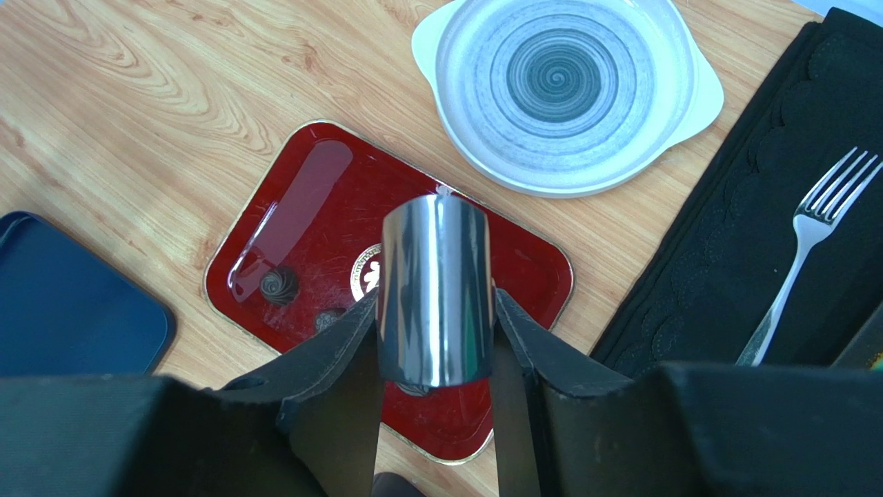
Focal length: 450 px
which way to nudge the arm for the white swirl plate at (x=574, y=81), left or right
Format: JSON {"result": "right"}
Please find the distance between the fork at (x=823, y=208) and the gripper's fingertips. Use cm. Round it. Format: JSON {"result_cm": 31}
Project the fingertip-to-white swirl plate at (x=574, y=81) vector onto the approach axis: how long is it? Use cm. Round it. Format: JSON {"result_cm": 23}
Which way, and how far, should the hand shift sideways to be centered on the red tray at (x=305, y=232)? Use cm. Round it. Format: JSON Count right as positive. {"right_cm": -10}
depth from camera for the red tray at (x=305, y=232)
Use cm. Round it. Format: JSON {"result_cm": 35}
